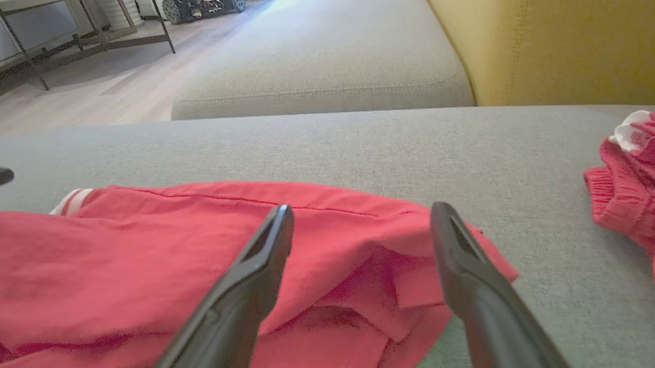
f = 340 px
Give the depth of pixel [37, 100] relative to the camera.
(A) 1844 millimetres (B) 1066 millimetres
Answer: A
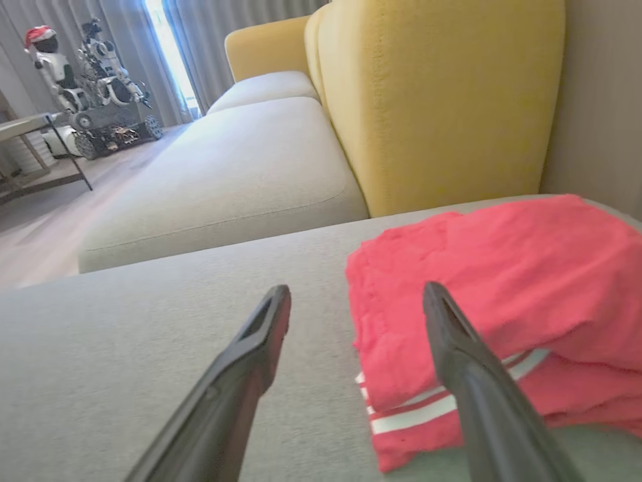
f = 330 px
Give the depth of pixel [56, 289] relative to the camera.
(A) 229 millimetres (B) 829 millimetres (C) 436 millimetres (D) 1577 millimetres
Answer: C
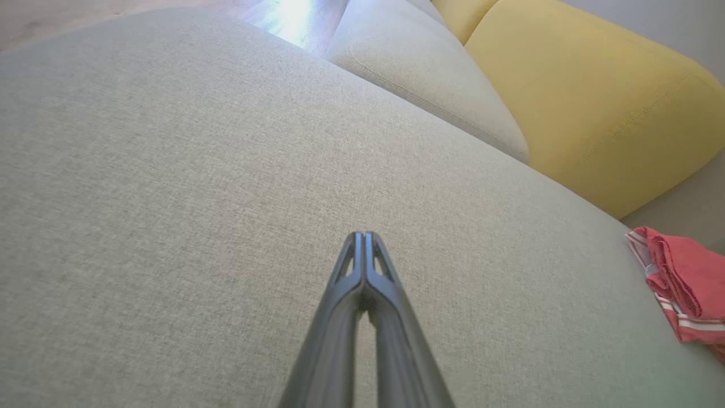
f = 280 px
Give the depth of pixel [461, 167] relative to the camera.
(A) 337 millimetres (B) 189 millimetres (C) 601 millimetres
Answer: A
